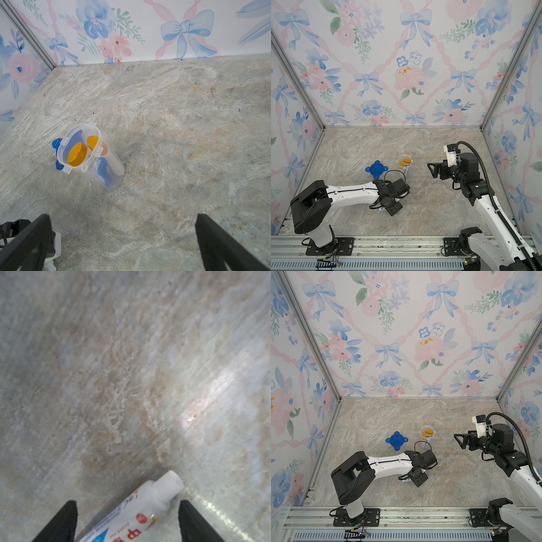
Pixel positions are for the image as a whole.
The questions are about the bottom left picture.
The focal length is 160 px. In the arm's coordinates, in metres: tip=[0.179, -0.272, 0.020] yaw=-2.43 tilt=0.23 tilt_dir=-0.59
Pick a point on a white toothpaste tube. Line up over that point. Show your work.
White toothpaste tube: pixel (134, 518)
Where the gripper would land: (129, 506)
Gap right in the picture ≈ 0.004 m
Gap up in the picture ≈ 0.000 m
Picture right, in the arm's axes = (cos(yaw), sin(yaw)) = (cos(-2.43), sin(-2.43)) = (-0.757, -0.653)
Picture up, in the arm's axes = (-sin(yaw), cos(yaw)) = (0.653, -0.757)
Move = gap right × picture right + gap up × picture up = 0.004 × (-0.757, -0.653) + 0.000 × (0.653, -0.757) = (-0.003, -0.003) m
Target = tip + move = (0.179, -0.272) + (-0.003, -0.003) = (0.176, -0.275) m
Length of the move = √((-0.003)² + (-0.003)²) = 0.004 m
Already lined up (within 0.02 m)? 0.004 < 0.02, so yes
